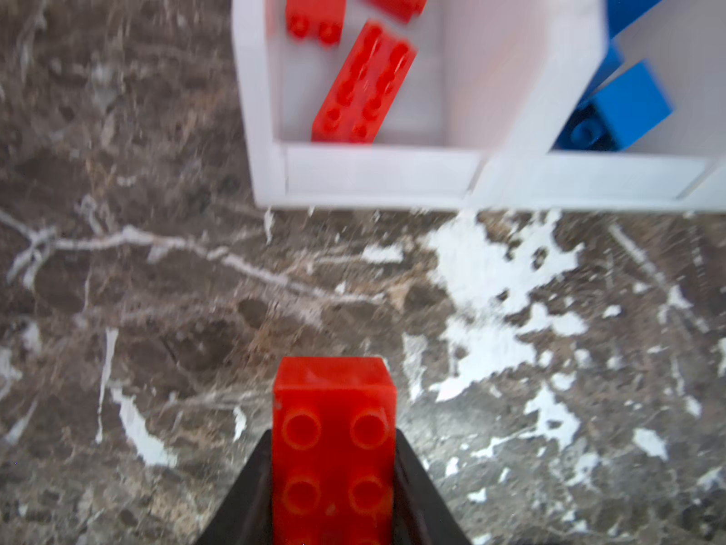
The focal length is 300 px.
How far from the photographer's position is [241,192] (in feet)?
0.549

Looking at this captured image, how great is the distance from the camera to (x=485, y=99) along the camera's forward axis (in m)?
0.152

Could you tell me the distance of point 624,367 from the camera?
21.4 centimetres

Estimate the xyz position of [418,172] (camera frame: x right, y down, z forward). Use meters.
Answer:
(0.025, -0.043, 0.146)

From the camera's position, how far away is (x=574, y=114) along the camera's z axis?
191 mm

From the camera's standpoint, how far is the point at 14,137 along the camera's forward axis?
5.64 inches

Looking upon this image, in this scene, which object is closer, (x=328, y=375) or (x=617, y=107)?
(x=328, y=375)

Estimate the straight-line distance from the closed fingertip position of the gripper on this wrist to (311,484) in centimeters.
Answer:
2.2

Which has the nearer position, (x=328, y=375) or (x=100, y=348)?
(x=328, y=375)

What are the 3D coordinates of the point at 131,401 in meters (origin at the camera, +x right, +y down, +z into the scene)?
(-0.124, 0.065, 0.152)

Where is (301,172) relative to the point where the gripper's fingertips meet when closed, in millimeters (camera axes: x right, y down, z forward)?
(-17, -92, 41)

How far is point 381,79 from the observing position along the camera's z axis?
163 mm

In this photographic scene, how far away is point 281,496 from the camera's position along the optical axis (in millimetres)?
72

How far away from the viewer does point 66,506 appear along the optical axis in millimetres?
143

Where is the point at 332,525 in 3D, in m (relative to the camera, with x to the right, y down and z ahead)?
(-0.008, 0.057, 0.074)

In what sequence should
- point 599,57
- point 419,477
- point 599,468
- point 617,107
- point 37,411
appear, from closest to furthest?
point 419,477 → point 599,57 → point 37,411 → point 617,107 → point 599,468

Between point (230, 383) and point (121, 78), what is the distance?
0.169 m

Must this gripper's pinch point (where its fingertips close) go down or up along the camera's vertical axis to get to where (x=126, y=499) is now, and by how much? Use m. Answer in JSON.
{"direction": "down", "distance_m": 0.062}

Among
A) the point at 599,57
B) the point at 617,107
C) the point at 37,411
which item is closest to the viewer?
the point at 599,57

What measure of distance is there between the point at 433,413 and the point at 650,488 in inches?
5.96

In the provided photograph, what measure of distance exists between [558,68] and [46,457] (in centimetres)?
28.5

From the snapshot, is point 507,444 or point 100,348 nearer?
point 100,348

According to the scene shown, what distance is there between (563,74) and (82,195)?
228mm

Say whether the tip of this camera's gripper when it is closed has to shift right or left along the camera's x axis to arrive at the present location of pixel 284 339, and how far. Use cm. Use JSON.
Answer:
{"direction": "left", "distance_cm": 3.4}

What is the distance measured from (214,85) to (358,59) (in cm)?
8.2

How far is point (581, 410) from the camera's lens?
207 millimetres

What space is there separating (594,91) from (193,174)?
233 millimetres
